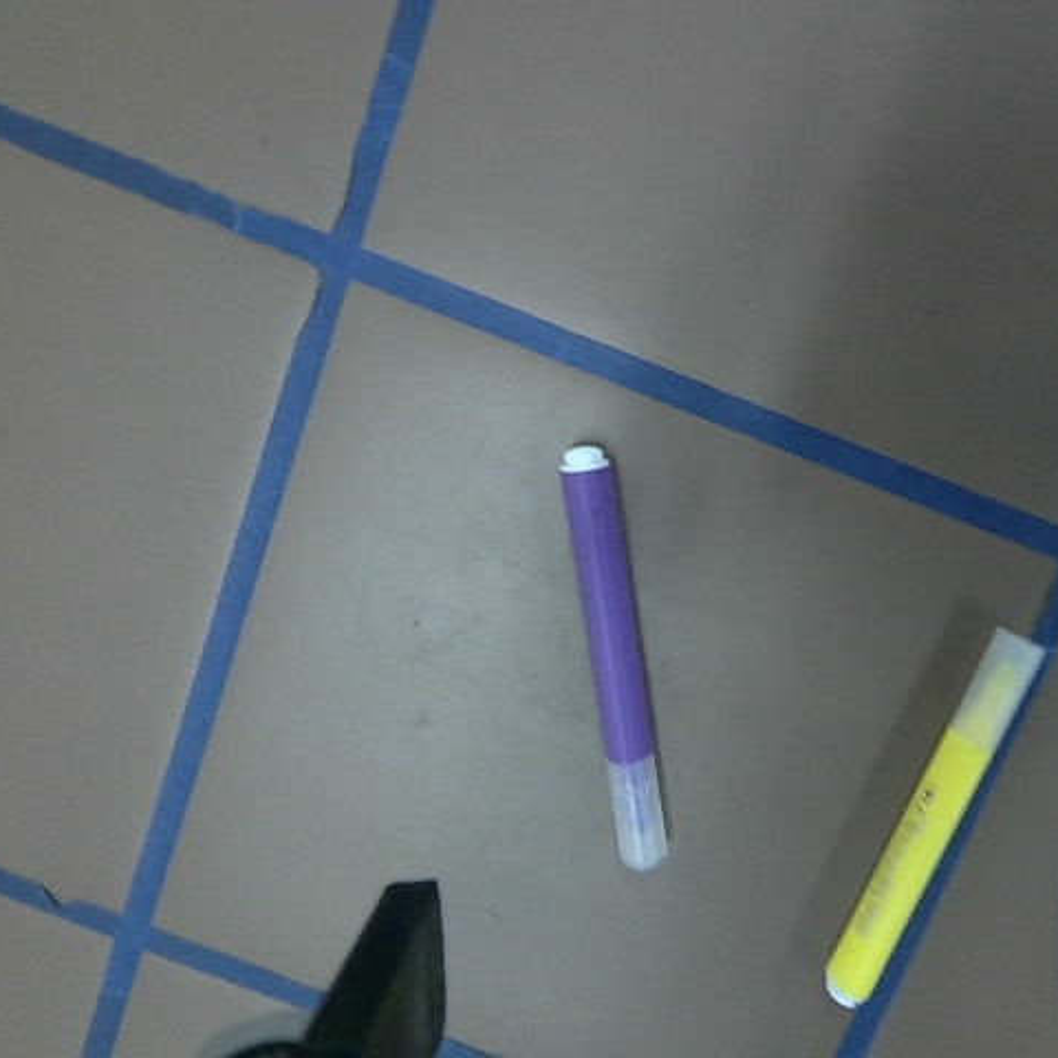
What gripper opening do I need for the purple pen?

0.7 inches

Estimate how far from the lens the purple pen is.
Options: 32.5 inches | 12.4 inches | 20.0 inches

12.4 inches

